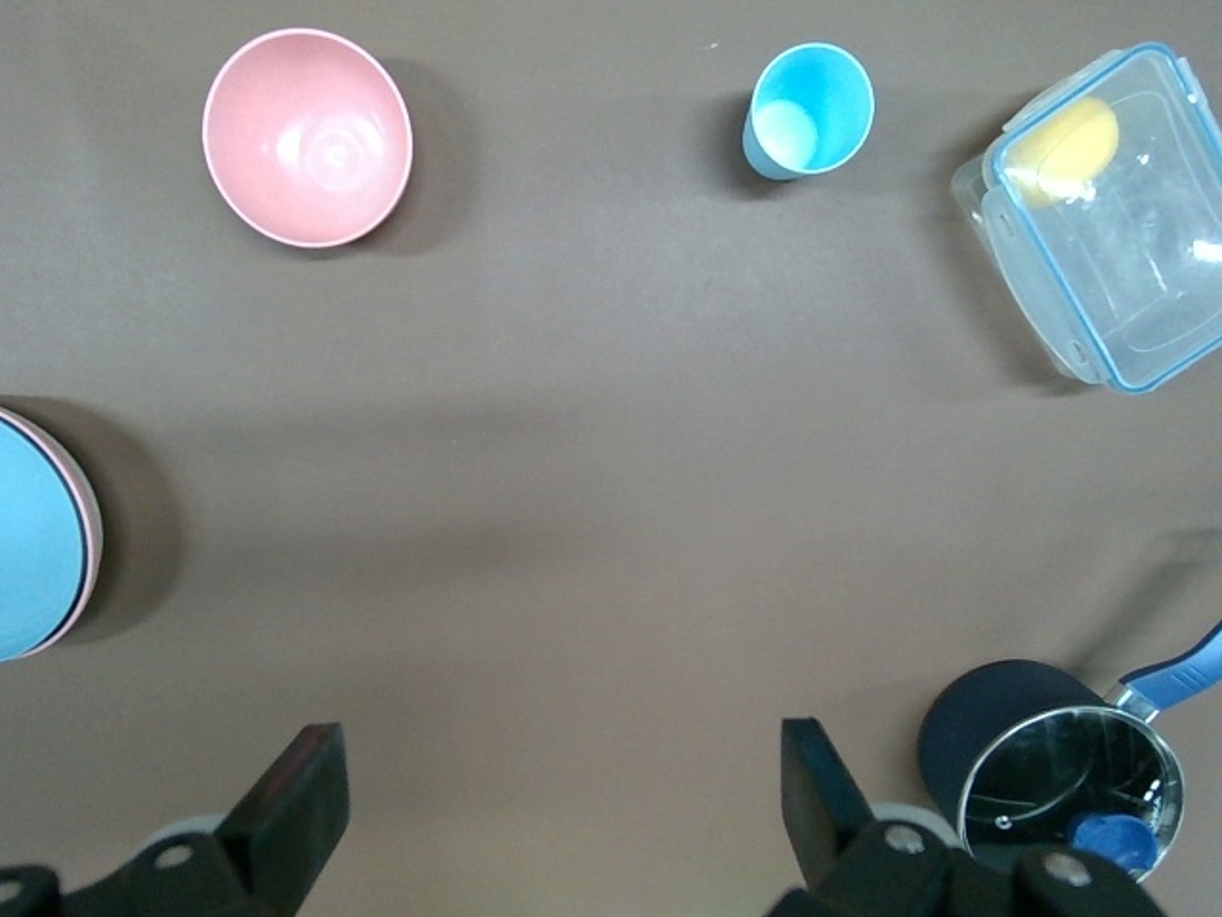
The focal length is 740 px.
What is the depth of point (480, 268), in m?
0.547
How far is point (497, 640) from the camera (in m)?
0.602
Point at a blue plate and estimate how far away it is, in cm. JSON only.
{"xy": [44, 558], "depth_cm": 55.8}
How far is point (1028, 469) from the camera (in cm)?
58.6
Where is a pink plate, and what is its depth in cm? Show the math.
Position in the image: (308, 128)
Edge pixels: (203, 138), (411, 138)
Apparent size = 411 - 203 = 208 px
Real size ≈ 13.5 cm
Distance from the camera = focal length · real size / apparent size = 740 · 13.5 / 208 = 48.0 cm
